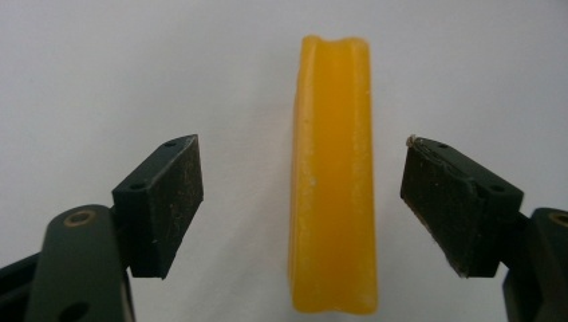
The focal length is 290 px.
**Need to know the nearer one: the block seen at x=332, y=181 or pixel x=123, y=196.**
pixel x=123, y=196

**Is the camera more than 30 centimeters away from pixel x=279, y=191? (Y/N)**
N.

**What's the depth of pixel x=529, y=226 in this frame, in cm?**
7

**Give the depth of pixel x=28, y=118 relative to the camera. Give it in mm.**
181

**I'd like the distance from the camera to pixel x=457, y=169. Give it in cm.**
8

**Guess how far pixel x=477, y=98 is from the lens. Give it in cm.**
19

